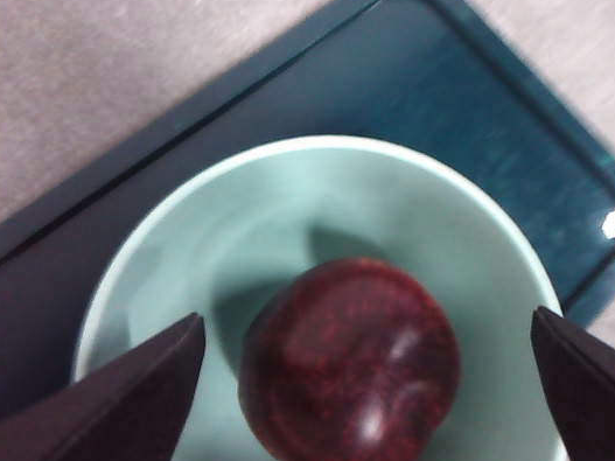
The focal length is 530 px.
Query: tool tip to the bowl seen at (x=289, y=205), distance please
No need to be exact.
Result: 0.06 meters
